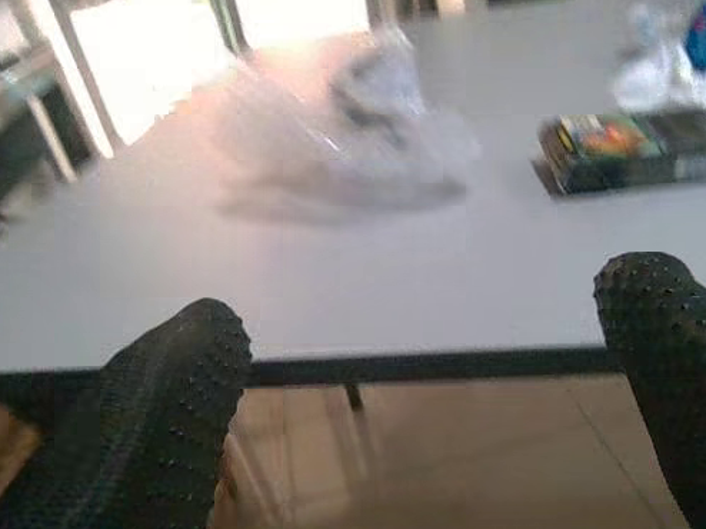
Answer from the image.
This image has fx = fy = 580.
Query: Please report the distance between the lens and the spot at (418, 179).
1. 317mm 2. 201mm
Result: 1
Query: Could you estimate how far the spot at (352, 342) is from the camera?
1. 239mm 2. 509mm
Result: 1
Query: From the camera, how far is the spot at (293, 240)?
1. 151mm 2. 316mm
Result: 2
Query: please estimate depth for the spot at (315, 159)
1. 699mm 2. 381mm 3. 1281mm
Result: 2
Query: Can you tell how far the spot at (558, 186) is from the camera?
1. 314mm 2. 177mm
Result: 1
Query: The spot at (193, 373) nearer to the lens than the spot at (668, 203)?
1. No 2. Yes
Result: 2
